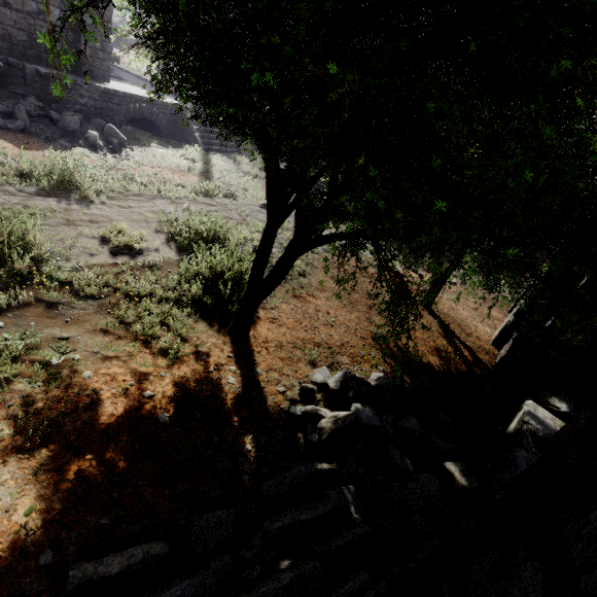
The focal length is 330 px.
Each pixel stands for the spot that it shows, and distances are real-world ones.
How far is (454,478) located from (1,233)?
721 centimetres

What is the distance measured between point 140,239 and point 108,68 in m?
11.8

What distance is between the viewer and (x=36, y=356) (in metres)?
4.06

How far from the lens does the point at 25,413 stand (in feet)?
11.3

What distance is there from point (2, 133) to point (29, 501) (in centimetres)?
1131

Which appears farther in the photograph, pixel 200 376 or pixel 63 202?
pixel 63 202

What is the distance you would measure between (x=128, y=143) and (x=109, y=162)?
3.21 meters

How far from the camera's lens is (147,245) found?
23.3 ft

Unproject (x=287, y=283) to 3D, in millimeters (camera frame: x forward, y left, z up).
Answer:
(8304, 259, 368)

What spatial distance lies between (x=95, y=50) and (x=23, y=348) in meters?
14.7

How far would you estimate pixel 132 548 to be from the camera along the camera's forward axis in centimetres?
268

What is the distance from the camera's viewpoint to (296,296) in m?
7.83

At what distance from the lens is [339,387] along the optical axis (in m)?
5.08

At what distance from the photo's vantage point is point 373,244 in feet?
9.79

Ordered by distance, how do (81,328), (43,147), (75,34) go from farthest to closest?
(75,34) > (43,147) > (81,328)

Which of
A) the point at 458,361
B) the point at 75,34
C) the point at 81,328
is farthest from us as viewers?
the point at 75,34

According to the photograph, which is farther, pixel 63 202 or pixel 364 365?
pixel 63 202

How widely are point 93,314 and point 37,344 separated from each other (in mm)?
882

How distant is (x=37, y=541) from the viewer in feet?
8.68

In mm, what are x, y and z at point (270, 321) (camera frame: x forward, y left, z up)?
(6565, 554, -468)

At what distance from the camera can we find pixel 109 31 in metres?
13.5

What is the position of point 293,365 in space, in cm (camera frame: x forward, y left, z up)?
(562, 7, -116)
